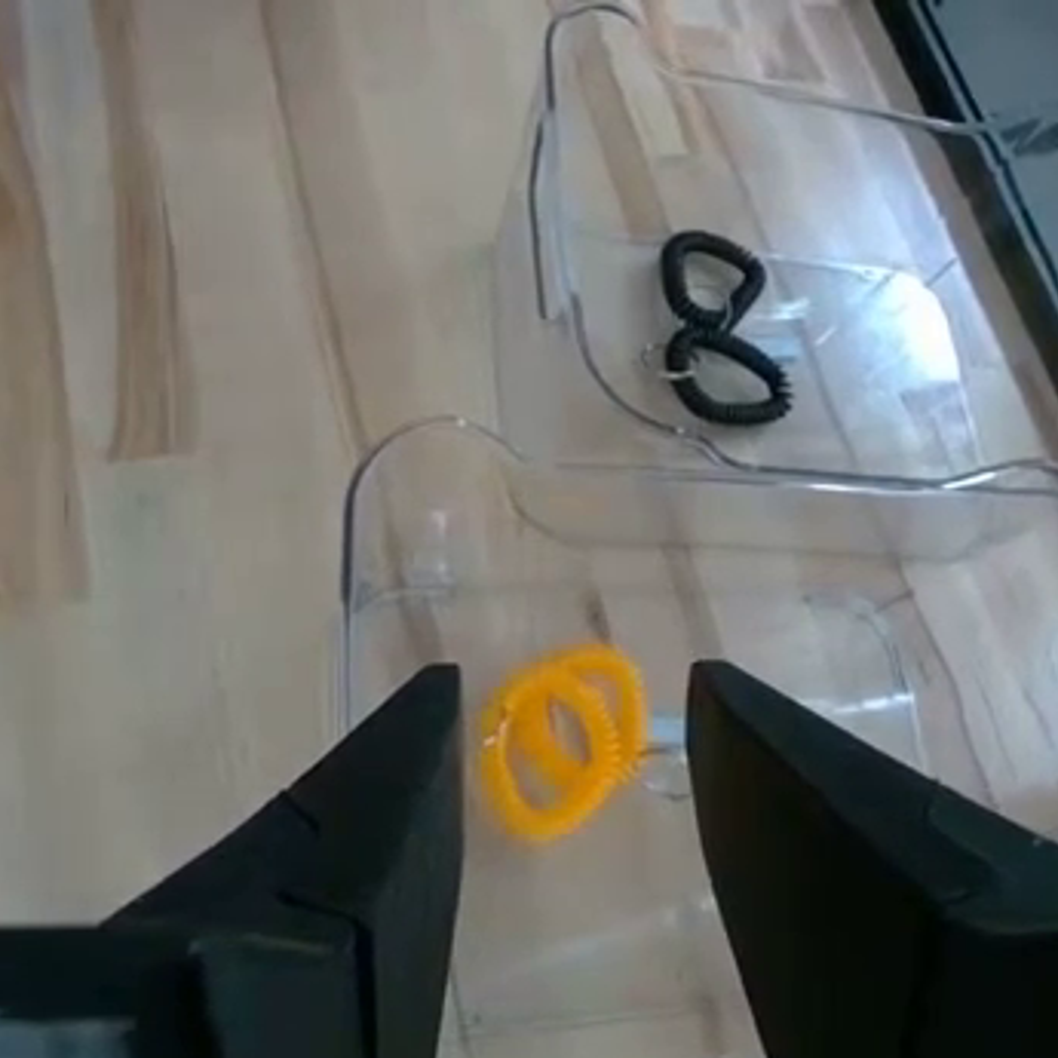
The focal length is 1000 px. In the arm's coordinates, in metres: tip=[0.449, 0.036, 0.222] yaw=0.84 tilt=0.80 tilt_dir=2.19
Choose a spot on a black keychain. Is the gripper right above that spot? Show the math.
Black keychain: at (719, 332)
Spot straight below the gripper: (370, 893)
Offset right in the picture ≈ 0.133 m
Offset up in the picture ≈ 0.229 m
Picture right, in the arm's axes = (cos(yaw), sin(yaw)) = (cos(0.84), sin(0.84)) = (0.667, 0.745)
Picture up, in the arm's axes = (-sin(yaw), cos(yaw)) = (-0.745, 0.667)
Move = offset right × picture right + offset up × picture up = 0.133 × (0.667, 0.745) + 0.229 × (-0.745, 0.667) = (-0.082, 0.252) m
Target = tip + move = (0.449, 0.036) + (-0.082, 0.252) = (0.367, 0.288) m
Distance to move = √((-0.082)² + 0.252²) = 0.265 m
Lined up (within 0.02 m)? 0.265 ≥ 0.02, so no
